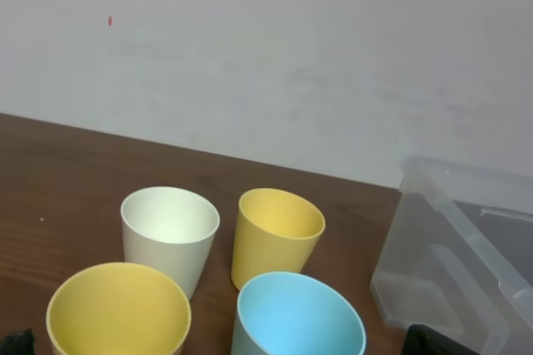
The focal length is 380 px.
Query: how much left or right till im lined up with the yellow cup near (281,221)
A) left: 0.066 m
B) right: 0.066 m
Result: B)
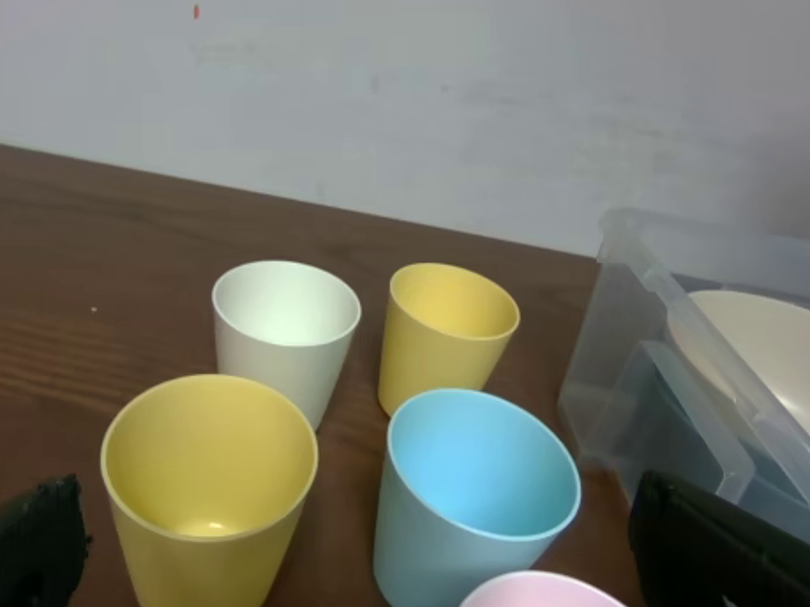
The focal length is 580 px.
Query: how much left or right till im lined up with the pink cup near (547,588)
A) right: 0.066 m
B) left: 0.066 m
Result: A)
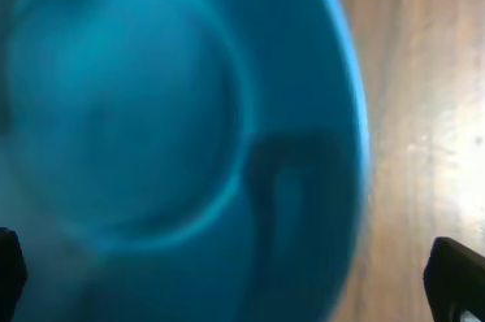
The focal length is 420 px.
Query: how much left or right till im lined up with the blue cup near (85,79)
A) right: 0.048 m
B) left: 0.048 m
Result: B)
